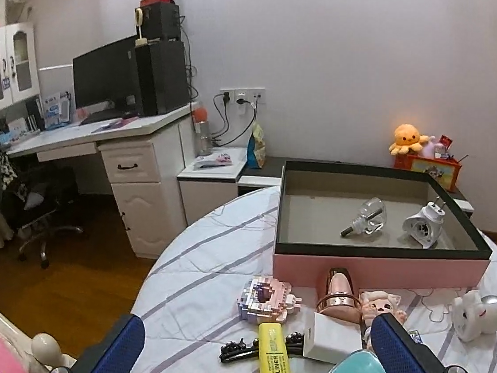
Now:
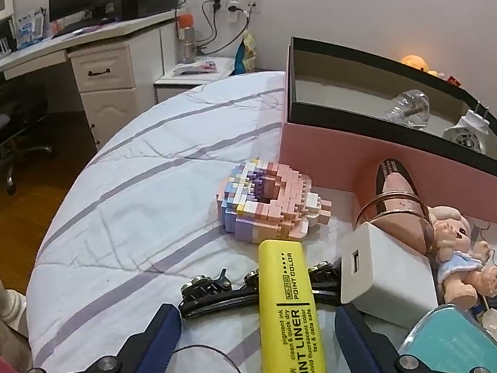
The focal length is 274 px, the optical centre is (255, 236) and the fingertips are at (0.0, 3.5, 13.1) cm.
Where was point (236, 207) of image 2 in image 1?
[247, 306]
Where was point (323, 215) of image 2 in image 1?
[296, 307]
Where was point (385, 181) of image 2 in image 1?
[331, 286]
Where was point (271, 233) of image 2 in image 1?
[266, 319]
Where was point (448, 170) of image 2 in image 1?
[387, 264]
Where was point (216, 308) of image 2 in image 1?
[238, 357]
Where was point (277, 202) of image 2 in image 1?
[269, 302]
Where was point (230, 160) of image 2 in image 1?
[244, 273]
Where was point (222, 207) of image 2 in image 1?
[240, 306]
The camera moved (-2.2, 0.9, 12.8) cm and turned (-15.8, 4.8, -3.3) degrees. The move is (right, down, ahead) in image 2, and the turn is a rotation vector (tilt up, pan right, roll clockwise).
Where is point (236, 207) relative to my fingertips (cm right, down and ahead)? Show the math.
In image 1: (247, 306)
Lens distortion: too large to triangulate
Depth ≈ 14.2 cm
Right of the camera = (x - centre x) × depth / focal length = (236 - 255) × 14.2 / 274 = -1.0 cm
Down from the camera = (y - centre y) × depth / focal length = (207 - 236) × 14.2 / 274 = -1.5 cm
Offset = (right, down, depth) - fingertips = (-1.0, -1.5, 14.2) - (0.0, 3.5, 13.1) = (-1.0, -5.0, 1.1) cm
Between the fingers? no
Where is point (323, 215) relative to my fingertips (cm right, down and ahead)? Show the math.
In image 1: (296, 307)
Lens distortion: small
With the camera's turn undone = (296, 307) rotated by (15.8, -4.8, 3.3) degrees = (270, 231)
Shift in x = 270 - 323 = -53 px
Pixels from centre = 270 - 255 = 15 px
Depth = (focal length × move right - pixels from centre × move ahead) / shift = (274 × (-2.2) - 15 × 12.8) / (-53) = (-602.8 - 192) / (-53) = -794.8 / (-53) = 15.0 cm
Right of the camera ≈ 3.9 cm
Down from the camera ≈ -1.2 cm
Offset = (right, down, depth) - fingertips = (3.9, -1.2, 15.0) - (0.0, 3.5, 13.1) = (3.9, -4.7, 1.9) cm
Between the fingers? no
